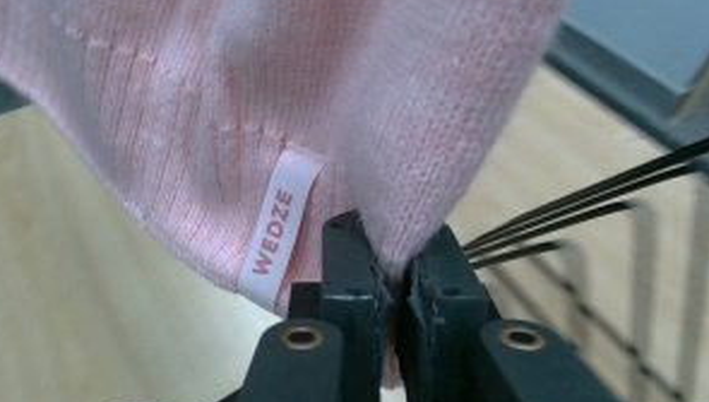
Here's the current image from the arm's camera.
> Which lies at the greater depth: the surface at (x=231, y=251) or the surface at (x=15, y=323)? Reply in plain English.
Comparing the surface at (x=231, y=251) with the surface at (x=15, y=323), the object at greater depth is the surface at (x=15, y=323).
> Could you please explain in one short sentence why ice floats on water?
Ice floats because it is less dense than liquid water.
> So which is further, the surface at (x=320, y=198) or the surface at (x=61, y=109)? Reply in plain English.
Of the two, the surface at (x=320, y=198) and the surface at (x=61, y=109), the farther is the surface at (x=61, y=109).
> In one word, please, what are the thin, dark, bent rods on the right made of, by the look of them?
Wire
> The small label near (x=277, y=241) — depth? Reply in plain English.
The depth of the small label near (x=277, y=241) is 0.138 m.
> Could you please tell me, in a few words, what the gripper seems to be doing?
Holding up a knitted item
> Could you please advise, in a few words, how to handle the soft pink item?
Grip gently, avoid snagging it
